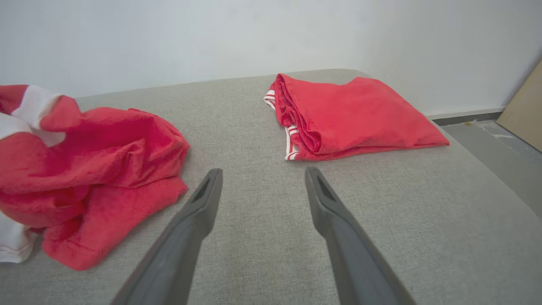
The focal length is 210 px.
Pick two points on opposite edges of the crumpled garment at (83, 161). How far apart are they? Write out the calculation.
True span ≈ 12.6 cm
Endpoints: (45, 114), (134, 226)
Span in the image = √((134 − 45)² + (226 − 114)²) = 143 px
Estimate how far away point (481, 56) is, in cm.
67.7
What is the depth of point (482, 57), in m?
0.683
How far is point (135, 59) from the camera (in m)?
0.531
